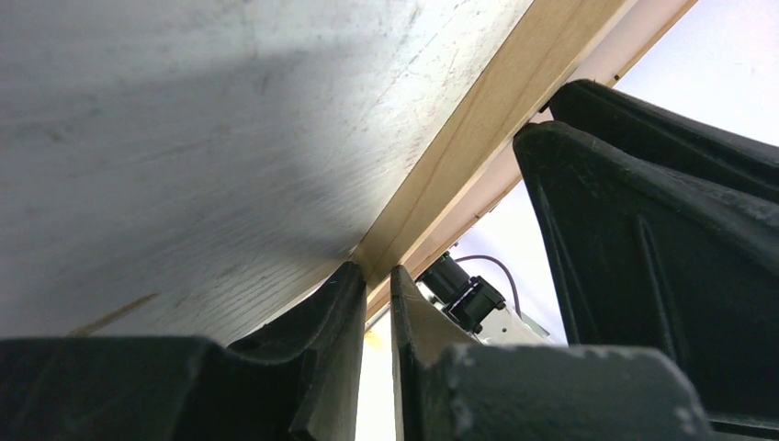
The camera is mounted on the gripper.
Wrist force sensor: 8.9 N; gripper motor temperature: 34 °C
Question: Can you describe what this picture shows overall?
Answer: Dark gripper fingers reach in from the bottom and right edges, close to a long, light-coloured strip that runs diagonally through the view. A broad greyish surface with scuffs and marks fills the upper left. On the right, the background is very bright, with a small black device and a cable visible.

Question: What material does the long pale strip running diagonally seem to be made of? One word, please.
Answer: Wood

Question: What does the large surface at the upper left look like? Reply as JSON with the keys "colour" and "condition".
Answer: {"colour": "grey", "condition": "scuffed and marked"}

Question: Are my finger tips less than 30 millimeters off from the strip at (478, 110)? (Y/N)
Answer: N

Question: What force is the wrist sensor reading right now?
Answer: 8.9 N

